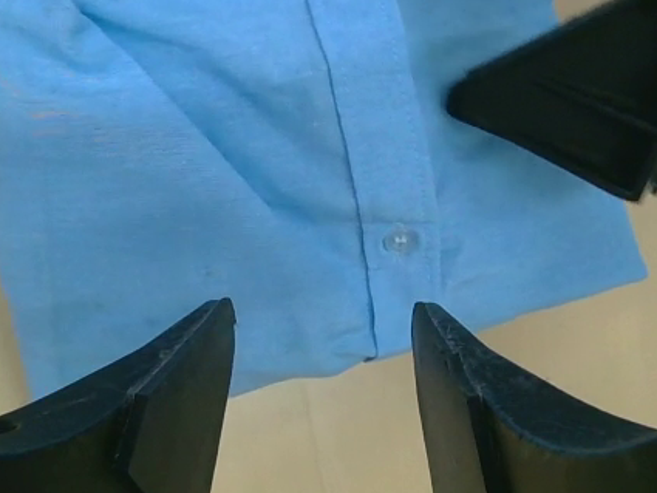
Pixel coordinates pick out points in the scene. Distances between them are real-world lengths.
Straight-line distance, pixel (288, 176) to pixel (347, 362): 79 millimeters.
Comparing how far pixel (254, 42) and pixel (543, 283) are from the camera, the nearer is pixel (254, 42).
Pixel (288, 176) lies at roughly 209 millimeters from the camera.
The distance between the lens and pixel (370, 96) is 207 millimeters.
